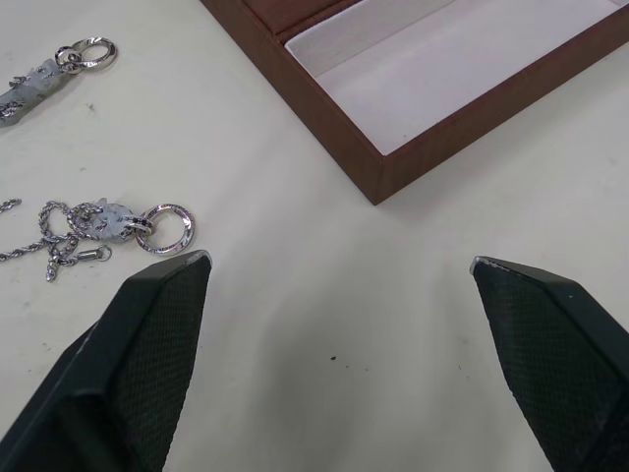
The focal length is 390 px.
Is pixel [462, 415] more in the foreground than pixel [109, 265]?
yep
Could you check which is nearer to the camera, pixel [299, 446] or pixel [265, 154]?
pixel [299, 446]
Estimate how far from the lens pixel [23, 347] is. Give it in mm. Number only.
125
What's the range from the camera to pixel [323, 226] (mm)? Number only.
138
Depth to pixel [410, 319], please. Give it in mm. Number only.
124
